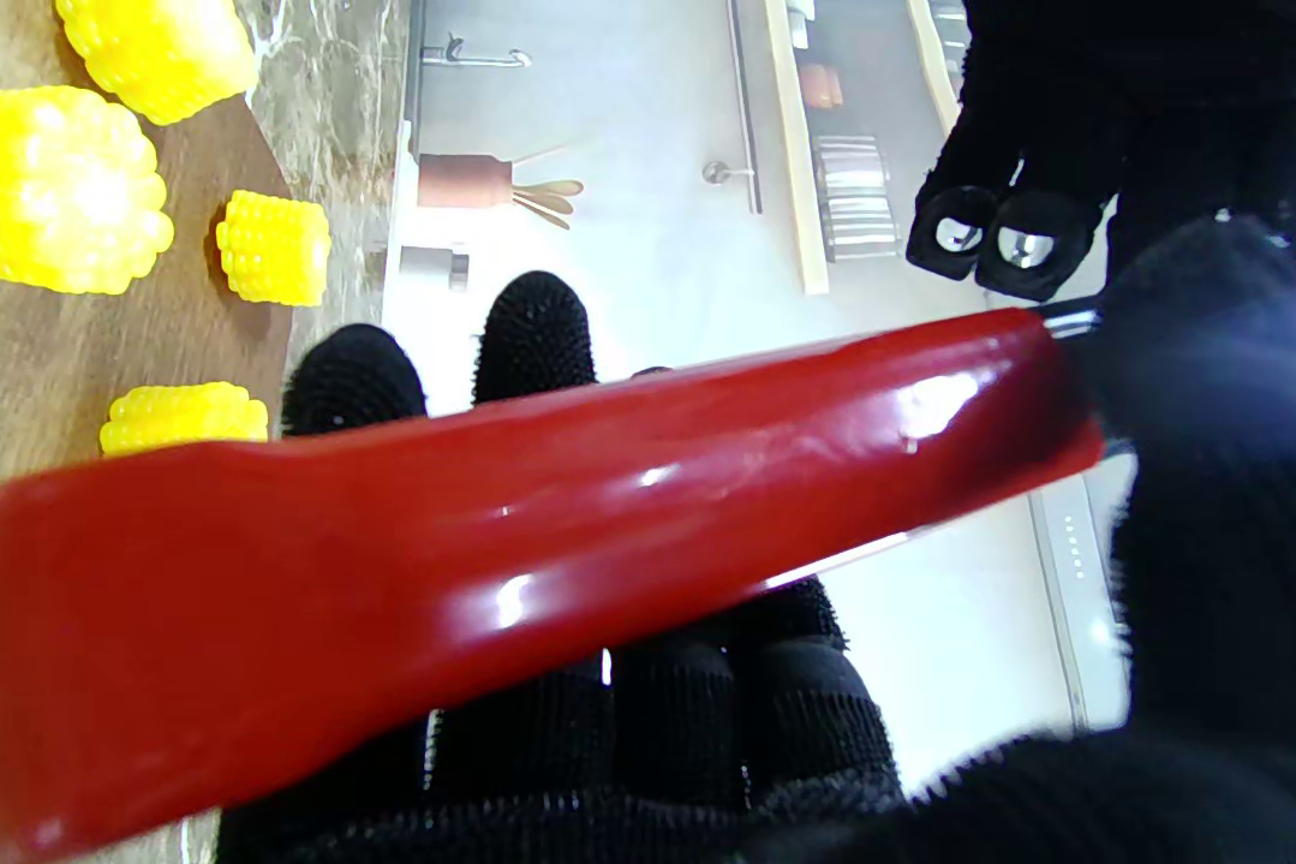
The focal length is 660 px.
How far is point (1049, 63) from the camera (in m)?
0.164
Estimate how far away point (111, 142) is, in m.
0.162
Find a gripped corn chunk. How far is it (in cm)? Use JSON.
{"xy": [53, 220], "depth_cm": 15.0}
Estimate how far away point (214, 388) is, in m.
0.224
